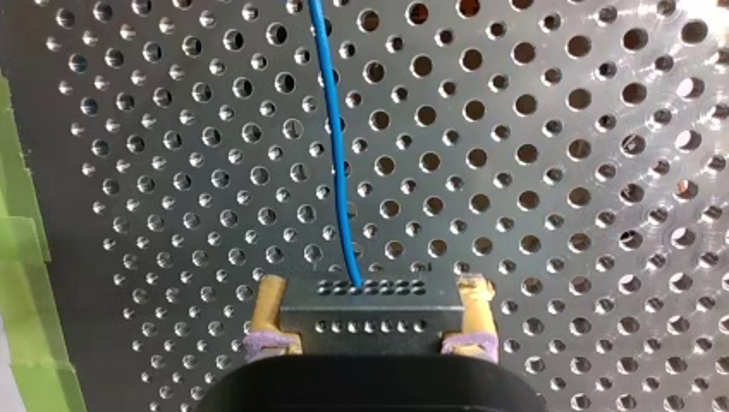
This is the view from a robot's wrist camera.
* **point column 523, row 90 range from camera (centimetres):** 20.8
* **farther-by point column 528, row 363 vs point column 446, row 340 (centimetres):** 13.4
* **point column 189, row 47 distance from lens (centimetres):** 23.4
